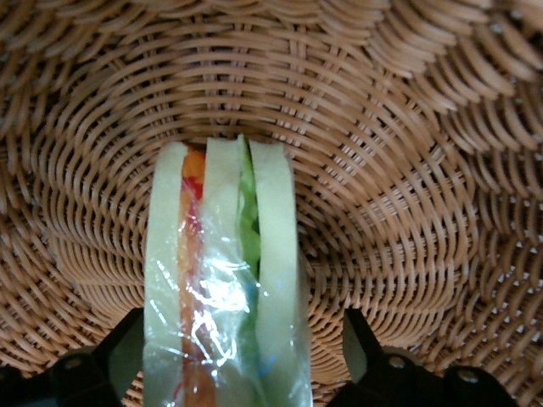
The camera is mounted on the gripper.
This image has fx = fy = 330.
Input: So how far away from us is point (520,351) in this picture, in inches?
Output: Close to 5.4 inches.
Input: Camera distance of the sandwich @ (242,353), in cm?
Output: The depth is 10.1 centimetres.
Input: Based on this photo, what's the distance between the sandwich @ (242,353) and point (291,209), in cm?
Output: 4.8 centimetres or so.
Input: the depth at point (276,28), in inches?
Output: Maybe 4.3 inches.
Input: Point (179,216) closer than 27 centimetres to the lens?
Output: Yep.
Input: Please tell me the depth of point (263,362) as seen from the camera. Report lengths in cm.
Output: 10.1 centimetres.
